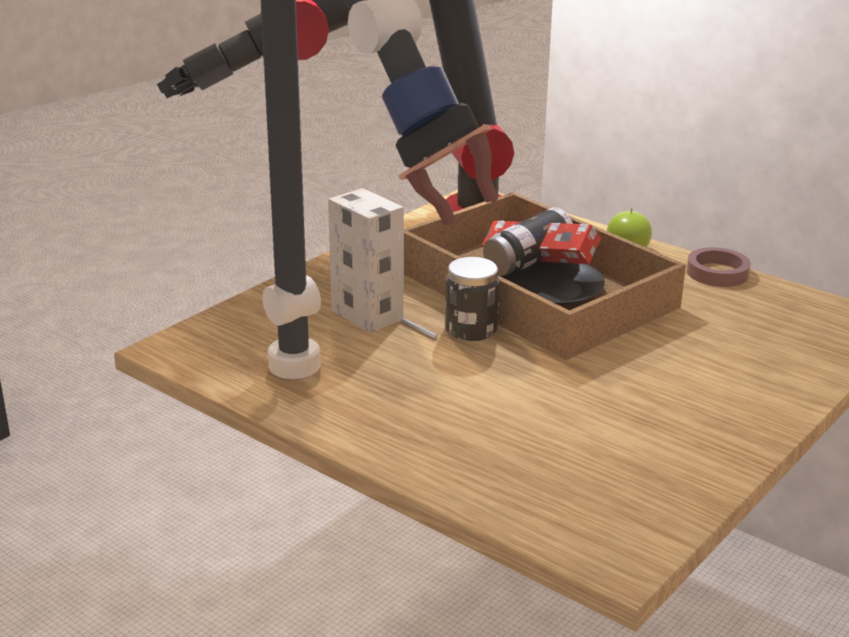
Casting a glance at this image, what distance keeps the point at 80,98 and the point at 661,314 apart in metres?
3.828

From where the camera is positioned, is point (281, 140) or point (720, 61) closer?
point (281, 140)

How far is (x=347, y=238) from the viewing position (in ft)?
5.976

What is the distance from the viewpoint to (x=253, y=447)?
2.888 meters

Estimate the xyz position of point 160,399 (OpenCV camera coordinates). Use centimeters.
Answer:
(-65.8, 20.1, 307.2)

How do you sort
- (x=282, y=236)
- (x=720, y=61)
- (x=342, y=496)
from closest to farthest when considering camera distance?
1. (x=282, y=236)
2. (x=720, y=61)
3. (x=342, y=496)

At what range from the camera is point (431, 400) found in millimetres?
1689

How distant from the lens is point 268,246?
3874 millimetres

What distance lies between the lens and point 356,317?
1870mm

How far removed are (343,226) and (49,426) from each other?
56.49 inches

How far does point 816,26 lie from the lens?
212.6cm

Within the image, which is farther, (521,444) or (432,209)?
(432,209)

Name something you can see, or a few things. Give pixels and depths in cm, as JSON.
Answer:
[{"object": "plate", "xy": [559, 281], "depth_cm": 199.9}]

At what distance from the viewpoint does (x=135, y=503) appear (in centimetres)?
269.2

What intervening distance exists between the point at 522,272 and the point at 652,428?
1.513ft

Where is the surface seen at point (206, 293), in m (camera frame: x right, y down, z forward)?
(-0.635, -0.074, 3.587)

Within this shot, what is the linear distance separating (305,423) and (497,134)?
0.712m

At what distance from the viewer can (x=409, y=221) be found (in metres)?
2.224
